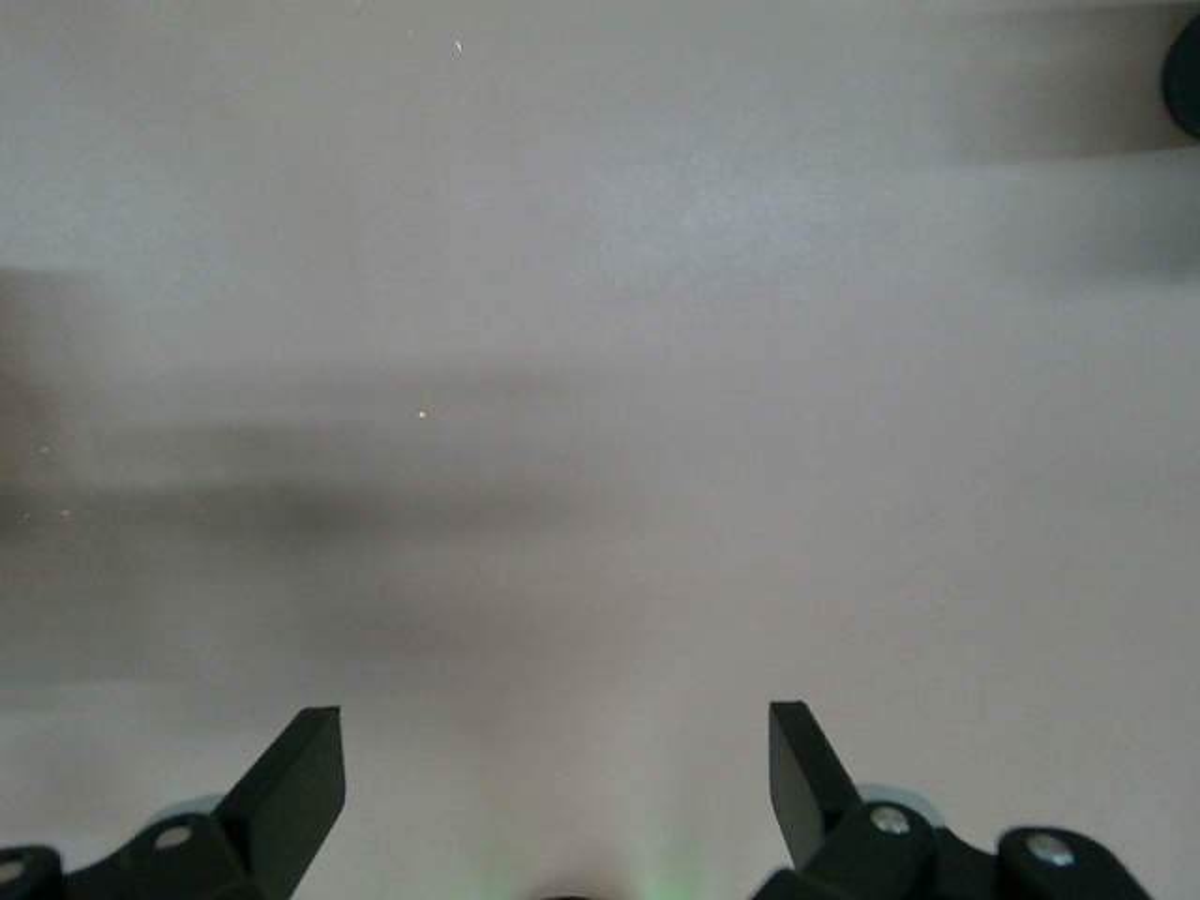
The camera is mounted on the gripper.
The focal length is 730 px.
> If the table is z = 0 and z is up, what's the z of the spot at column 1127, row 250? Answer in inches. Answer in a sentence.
It's 0.0 inches up.
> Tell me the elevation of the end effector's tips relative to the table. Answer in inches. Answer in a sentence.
The tips are 16.9 inches up.
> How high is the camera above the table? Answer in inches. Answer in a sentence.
It's 22.6 inches up.
